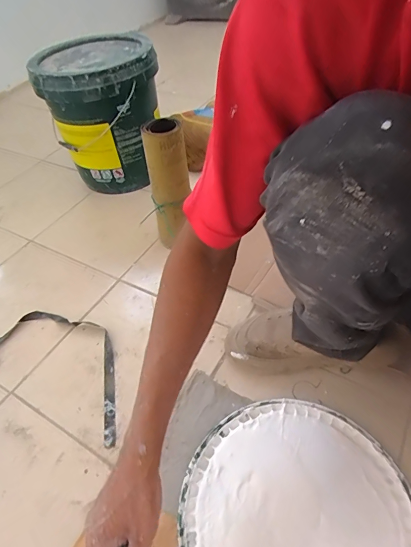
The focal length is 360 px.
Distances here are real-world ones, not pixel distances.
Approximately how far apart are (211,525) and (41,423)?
31.6cm

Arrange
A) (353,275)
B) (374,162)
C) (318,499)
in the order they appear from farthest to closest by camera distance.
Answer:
(318,499) → (353,275) → (374,162)

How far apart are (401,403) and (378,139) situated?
20.35 inches

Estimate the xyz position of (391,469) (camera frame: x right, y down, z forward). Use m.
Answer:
(0.255, 0.269, 0.497)

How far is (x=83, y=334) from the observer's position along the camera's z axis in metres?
0.722

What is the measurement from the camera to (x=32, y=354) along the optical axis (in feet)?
2.307

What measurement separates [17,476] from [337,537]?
0.460m

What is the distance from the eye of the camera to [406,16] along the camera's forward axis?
0.209 metres

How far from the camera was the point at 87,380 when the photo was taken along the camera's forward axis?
650mm

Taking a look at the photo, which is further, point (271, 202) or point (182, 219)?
point (182, 219)

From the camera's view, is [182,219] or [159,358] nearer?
[159,358]

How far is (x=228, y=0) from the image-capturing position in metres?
2.157

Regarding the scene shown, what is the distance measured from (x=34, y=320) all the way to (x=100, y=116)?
1.610ft

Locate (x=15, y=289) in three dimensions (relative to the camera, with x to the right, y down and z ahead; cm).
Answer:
(-42.7, 3.5, 81.3)

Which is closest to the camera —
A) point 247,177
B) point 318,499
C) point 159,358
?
point 247,177

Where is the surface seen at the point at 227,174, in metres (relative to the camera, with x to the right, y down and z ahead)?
(0.020, -0.091, 0.334)

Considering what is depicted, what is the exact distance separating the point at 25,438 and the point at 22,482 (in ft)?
0.211

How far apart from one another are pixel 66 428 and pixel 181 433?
0.621ft

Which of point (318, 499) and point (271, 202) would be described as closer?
point (271, 202)

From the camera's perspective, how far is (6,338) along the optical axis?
737 millimetres

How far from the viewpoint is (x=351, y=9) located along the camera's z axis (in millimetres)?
217

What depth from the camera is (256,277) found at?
77.5 cm

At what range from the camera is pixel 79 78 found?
78.0 centimetres
